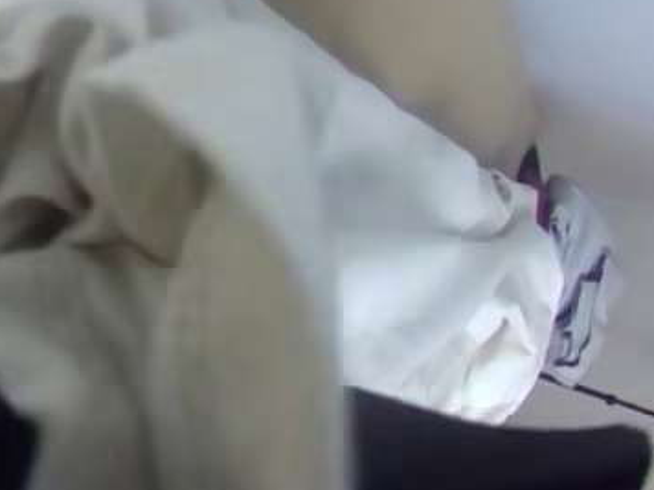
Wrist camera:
Compute the depth of the spot at (608, 366) in camera coordinates. Answer: 78.4 inches.
Compute the depth of the spot at (566, 232) in camera coordinates. Answer: 28.9 inches.
Compute the depth of the spot at (594, 316) in camera coordinates. Answer: 29.6 inches.
Compute the depth of the spot at (590, 83) in camera coordinates. Answer: 37.5 inches.
Compute the depth of the spot at (612, 281) in camera coordinates. Answer: 30.3 inches.
Compute the depth of the spot at (636, 263) in camera coordinates. Answer: 77.6 inches.
